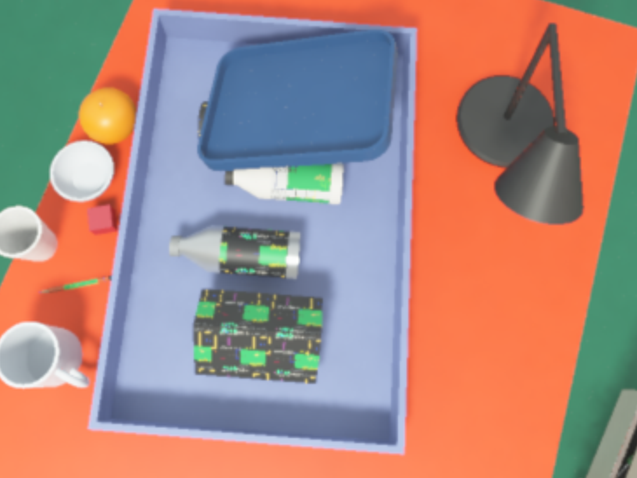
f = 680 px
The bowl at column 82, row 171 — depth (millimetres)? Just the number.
1014
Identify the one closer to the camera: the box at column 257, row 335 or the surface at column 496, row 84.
box at column 257, row 335
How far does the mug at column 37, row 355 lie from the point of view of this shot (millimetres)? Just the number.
961
